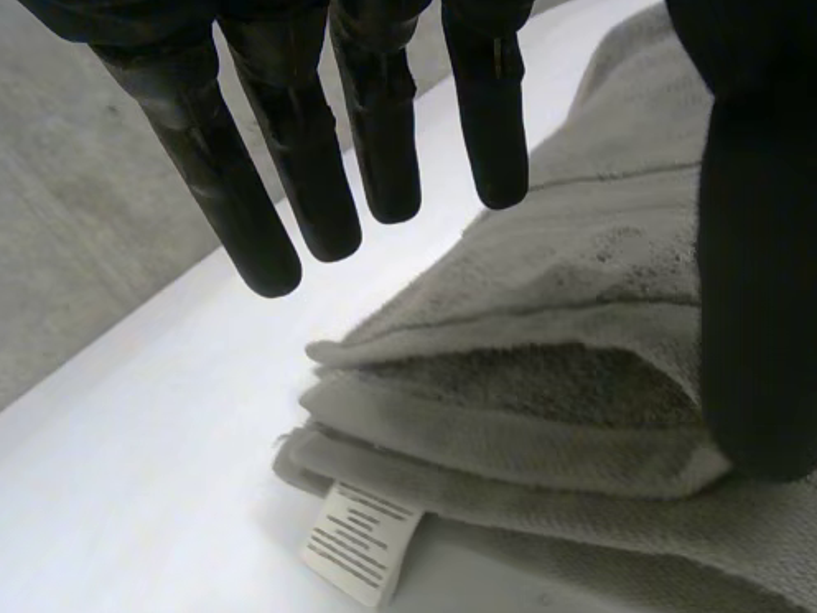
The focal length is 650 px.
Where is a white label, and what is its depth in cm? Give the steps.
Pixel: (356, 542)
Opposite edges: (340, 588), (381, 498)
Apparent size = √((381 - 340)² + (588 - 498)²) = 99 px
Real size ≈ 2.7 cm
Depth = focal length × real size / apparent size = 650 × 2.7 / 99 = 17.7 cm
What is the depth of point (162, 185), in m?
0.629
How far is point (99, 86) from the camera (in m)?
0.584
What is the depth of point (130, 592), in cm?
22.7
